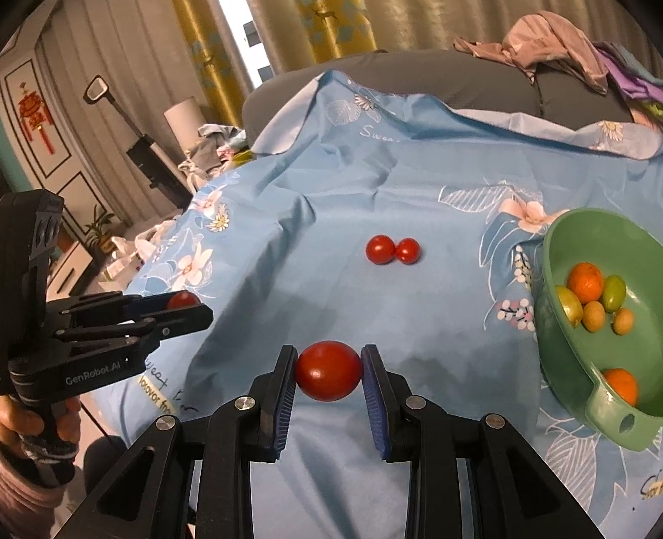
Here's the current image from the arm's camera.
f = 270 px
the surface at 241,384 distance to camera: 0.204 m
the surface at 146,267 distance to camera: 0.430 m
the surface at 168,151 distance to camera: 1.230 m
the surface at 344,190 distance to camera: 0.357 m
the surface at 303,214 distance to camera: 0.368 m
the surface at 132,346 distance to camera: 0.102 m
